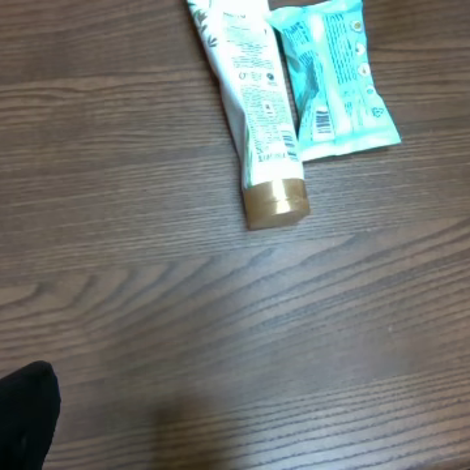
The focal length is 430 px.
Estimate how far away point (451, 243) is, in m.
0.36
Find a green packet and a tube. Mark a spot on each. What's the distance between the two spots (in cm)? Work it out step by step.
Green packet: pixel (347, 125), depth ≈ 34.0 cm
Tube: pixel (235, 30), depth ≈ 33.0 cm
Gap in the image plane ≈ 11.5 cm
Depth gap = 34.0 - 33.0 = 1.0 cm
Total distance = √(gap in the image plane² + depth gap²) = √(11.5² + 1.0²) = 11.5 cm
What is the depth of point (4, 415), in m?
0.08
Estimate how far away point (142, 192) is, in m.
0.34
